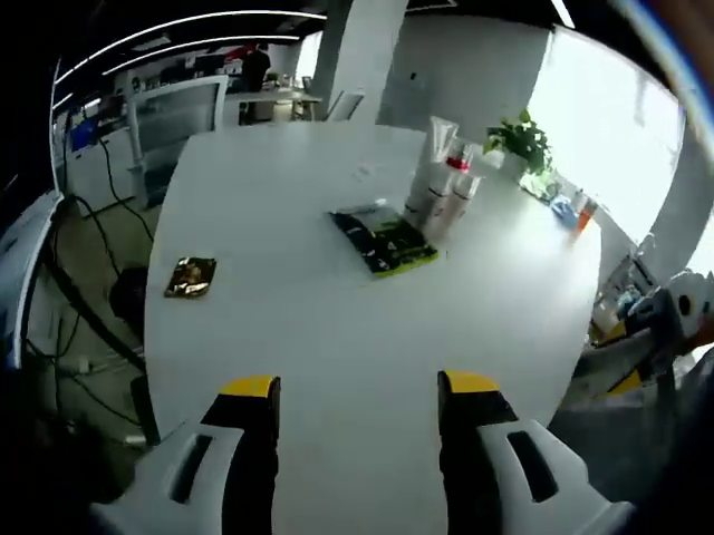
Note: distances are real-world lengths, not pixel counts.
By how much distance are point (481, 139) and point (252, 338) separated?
292.8 cm

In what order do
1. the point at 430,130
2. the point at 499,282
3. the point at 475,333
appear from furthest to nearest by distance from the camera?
the point at 499,282
the point at 430,130
the point at 475,333

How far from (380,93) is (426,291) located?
301.9cm

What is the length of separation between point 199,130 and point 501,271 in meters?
1.154

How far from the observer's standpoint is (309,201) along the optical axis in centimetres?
38.6

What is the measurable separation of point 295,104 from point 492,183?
4195 mm

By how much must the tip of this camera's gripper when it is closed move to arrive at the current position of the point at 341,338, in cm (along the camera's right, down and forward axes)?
(-1.7, 1.9, 9.8)

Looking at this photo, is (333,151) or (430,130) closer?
(430,130)

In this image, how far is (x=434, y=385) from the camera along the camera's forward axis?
200mm

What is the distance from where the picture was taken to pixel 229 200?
352 millimetres

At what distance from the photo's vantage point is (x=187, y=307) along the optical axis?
0.204 m

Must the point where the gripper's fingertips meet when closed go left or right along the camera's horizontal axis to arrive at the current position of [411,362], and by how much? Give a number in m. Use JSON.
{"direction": "right", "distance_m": 0.051}

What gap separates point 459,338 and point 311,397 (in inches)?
6.68

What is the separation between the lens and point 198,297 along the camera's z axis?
8.47 inches

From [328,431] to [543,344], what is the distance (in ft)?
0.996

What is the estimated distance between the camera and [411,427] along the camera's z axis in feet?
0.551

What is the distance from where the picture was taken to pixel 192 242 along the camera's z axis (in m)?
0.269

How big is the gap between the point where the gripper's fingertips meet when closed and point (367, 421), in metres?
0.091

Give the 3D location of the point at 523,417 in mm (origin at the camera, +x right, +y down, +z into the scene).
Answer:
(179, 166, 175)

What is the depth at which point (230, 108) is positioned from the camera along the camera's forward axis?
1.478 meters

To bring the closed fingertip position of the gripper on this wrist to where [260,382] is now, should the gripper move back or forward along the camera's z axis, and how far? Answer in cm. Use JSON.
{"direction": "back", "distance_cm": 3.4}

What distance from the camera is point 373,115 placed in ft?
8.404

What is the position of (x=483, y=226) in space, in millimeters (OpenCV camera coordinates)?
(259, -86, 451)

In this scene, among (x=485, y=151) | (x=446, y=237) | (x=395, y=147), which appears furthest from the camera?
(x=485, y=151)

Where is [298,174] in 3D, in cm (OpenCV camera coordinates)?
(-13.2, -19.4, 45.5)

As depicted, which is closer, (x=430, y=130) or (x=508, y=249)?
(x=430, y=130)

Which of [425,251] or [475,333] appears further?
[425,251]
